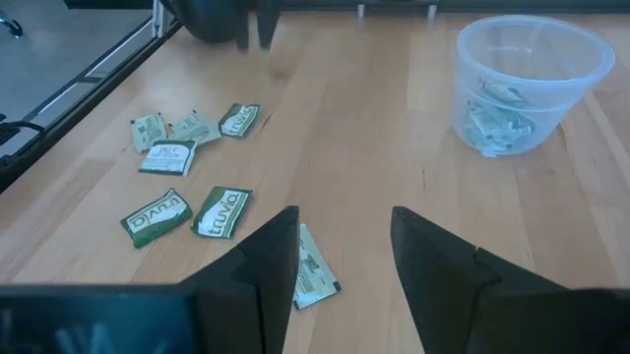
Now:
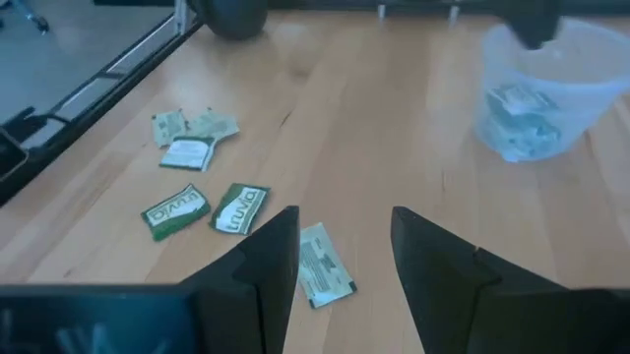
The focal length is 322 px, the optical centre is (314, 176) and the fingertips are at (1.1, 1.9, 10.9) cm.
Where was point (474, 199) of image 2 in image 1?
[455, 195]
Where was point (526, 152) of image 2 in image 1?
[503, 147]
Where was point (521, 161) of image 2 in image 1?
[499, 156]
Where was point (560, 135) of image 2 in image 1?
[534, 128]
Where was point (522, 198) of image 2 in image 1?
[500, 193]
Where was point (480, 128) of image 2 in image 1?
[459, 125]
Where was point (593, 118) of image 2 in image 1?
[564, 112]
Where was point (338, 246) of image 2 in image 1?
[322, 247]
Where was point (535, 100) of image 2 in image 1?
[508, 96]
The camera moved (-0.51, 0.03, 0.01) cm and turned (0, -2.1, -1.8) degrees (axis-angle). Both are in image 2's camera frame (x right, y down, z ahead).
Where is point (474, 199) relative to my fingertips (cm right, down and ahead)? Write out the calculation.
Same point in image 1: (455, 195)
Lens distortion: small
Corrected for the turn = (455, 195) rotated by (0, 2.1, 1.8) degrees = (469, 200)
Parallax in x = 469 - 474 = -5 px, too small to triangulate
Estimated depth ≈ 25.8 cm
Right of the camera ≈ 13.0 cm
Down from the camera ≈ 1.8 cm
Offset = (right, down, depth) - fingertips = (13.0, 1.8, 25.8) - (1.1, 1.9, 10.9) = (11.9, -0.1, 14.9) cm
Between the fingers? no
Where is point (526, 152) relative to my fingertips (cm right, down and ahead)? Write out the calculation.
Same point in image 1: (503, 147)
Lens distortion: small
Corrected for the turn = (503, 147) rotated by (0, 2.1, 1.8) degrees = (520, 153)
Parallax in x = 520 - 526 = -6 px, too small to triangulate
Estimated depth ≈ 27.1 cm
Right of the camera ≈ 18.1 cm
Down from the camera ≈ -2.0 cm
Offset = (right, down, depth) - fingertips = (18.1, -2.0, 27.1) - (1.1, 1.9, 10.9) = (17.0, -3.9, 16.2) cm
Between the fingers? no
